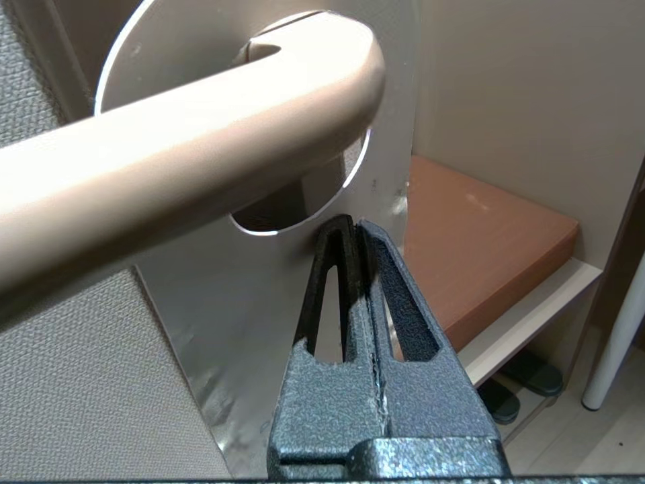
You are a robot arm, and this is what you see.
farther from lens, the point at column 27, row 442 or the point at column 464, row 107:
The point at column 464, row 107
the point at column 549, row 217 z distance from camera:
0.833 meters
range to the point at column 516, row 189:
0.906 meters
which nearer the point at column 502, row 319 vs the point at column 345, row 232:
The point at column 345, row 232
the point at column 183, row 443 observed depth:
0.183 meters
distance from the point at column 549, row 217 to the point at column 502, row 319:
0.229 meters
